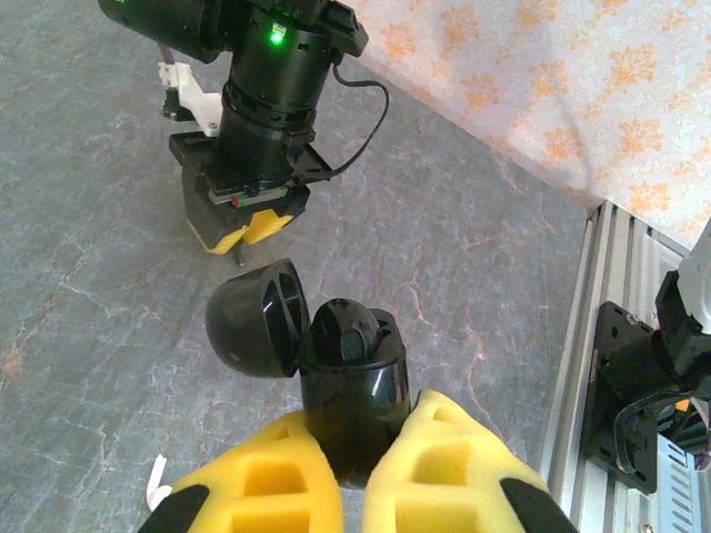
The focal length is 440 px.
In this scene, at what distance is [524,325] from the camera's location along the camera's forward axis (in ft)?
1.458

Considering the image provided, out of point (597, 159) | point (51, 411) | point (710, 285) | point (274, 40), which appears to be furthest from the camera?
point (597, 159)

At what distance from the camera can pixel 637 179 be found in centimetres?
61.3

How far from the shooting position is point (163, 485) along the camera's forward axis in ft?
0.849

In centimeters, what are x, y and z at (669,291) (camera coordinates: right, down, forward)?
(26.7, 2.0, 36.2)

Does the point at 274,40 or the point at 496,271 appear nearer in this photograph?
the point at 274,40

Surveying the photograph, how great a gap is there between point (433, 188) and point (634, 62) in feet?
0.966

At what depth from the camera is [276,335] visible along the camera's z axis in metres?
0.075

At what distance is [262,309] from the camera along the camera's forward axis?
75 mm

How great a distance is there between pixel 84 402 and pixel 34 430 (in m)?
0.028

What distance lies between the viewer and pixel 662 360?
14.69 inches

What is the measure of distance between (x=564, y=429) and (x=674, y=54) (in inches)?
17.94

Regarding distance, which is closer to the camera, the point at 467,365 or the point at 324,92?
the point at 467,365

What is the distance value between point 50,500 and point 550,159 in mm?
687

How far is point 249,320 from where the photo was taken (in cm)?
7.5

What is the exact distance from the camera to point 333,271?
403 mm

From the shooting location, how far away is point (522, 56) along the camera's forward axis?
1.915 feet

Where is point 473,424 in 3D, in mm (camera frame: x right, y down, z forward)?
(22, 28, 78)

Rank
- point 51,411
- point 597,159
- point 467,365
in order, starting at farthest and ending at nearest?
1. point 597,159
2. point 467,365
3. point 51,411

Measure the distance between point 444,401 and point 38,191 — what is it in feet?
1.273

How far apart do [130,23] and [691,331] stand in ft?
1.410

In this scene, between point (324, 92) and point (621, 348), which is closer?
point (621, 348)

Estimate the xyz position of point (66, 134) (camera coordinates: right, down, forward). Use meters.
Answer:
(-0.256, -0.120, 0.391)
